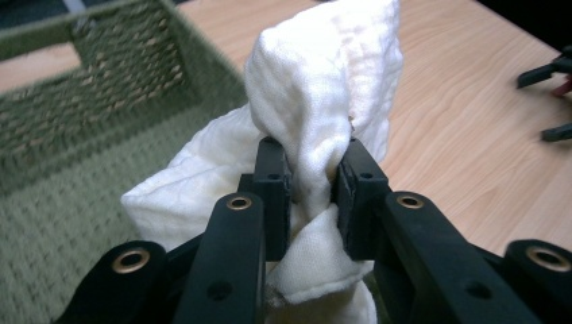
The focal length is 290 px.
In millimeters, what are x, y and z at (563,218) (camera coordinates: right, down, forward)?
(315, 64, 328)

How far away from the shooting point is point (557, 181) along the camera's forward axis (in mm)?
353

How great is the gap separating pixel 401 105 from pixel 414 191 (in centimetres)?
12.4

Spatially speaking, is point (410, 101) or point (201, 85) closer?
point (201, 85)

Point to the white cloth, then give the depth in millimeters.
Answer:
(317, 88), 91 millimeters

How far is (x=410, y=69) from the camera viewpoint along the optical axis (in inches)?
16.81

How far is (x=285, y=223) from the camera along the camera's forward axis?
0.290 feet

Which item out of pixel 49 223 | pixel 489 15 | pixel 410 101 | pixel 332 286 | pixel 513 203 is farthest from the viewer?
pixel 489 15

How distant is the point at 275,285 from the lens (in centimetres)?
9.0

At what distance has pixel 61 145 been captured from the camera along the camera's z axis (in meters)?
0.294

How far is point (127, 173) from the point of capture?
0.288 meters

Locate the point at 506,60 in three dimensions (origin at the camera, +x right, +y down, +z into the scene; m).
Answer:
(0.361, -0.165, 0.471)

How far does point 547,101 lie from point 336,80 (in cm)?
50.2

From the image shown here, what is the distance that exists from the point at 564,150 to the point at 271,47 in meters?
0.468

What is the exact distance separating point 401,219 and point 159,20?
0.978 ft

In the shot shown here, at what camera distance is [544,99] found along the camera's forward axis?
43.0 cm

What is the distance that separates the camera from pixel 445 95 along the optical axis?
1.336ft

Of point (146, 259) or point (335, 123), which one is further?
point (335, 123)
